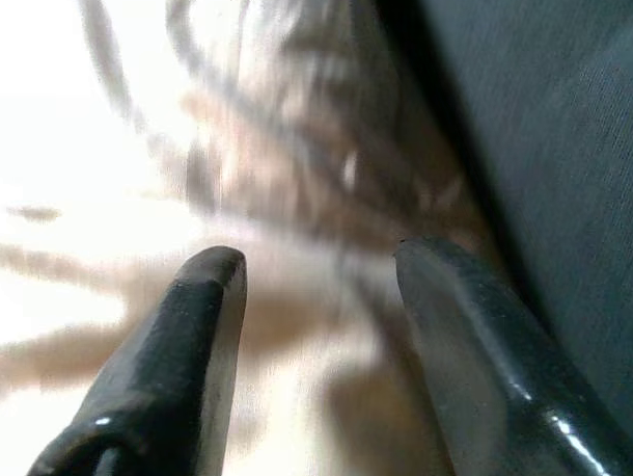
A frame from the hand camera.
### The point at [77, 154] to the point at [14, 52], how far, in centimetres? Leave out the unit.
8

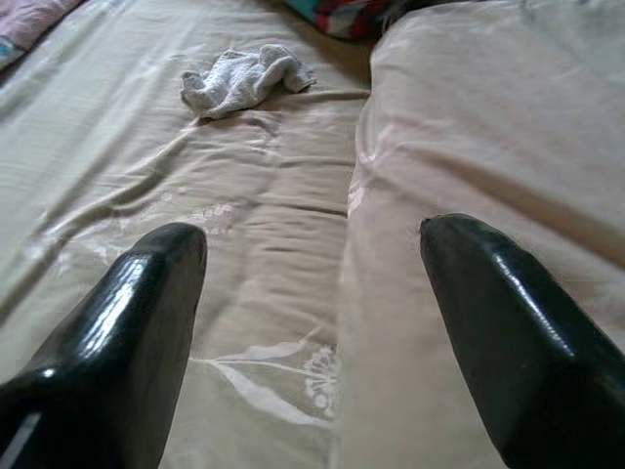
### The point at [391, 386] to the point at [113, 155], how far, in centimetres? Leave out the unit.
50

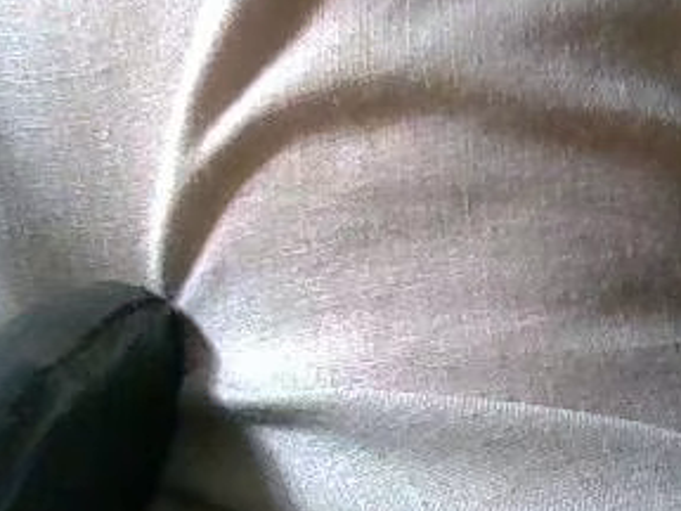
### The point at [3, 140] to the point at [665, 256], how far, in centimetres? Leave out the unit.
7

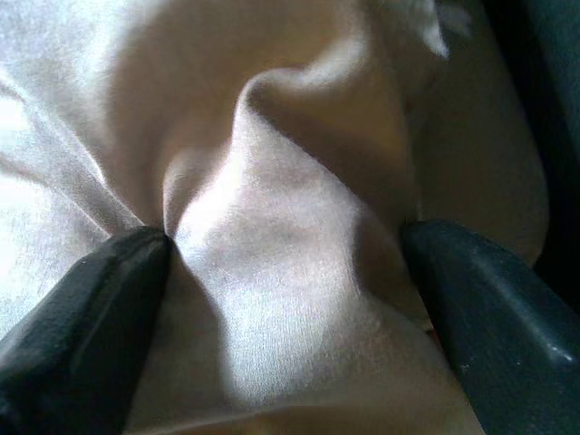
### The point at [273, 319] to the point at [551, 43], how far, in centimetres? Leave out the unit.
18

